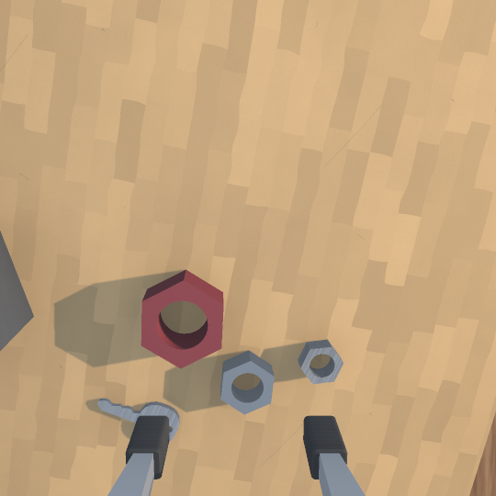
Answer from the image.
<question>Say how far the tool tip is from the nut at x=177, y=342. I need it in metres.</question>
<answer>0.117 m, roughly.</answer>
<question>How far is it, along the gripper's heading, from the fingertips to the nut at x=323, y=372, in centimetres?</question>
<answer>About 12.1 cm.</answer>
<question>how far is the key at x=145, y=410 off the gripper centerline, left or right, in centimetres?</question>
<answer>Just about 4.8 cm to the left.</answer>
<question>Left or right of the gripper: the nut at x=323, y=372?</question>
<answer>Right, no doubt.</answer>
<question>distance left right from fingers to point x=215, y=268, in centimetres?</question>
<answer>That's 1.1 cm to the left.</answer>
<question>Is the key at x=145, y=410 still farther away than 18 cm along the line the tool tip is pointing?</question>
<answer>Nope</answer>
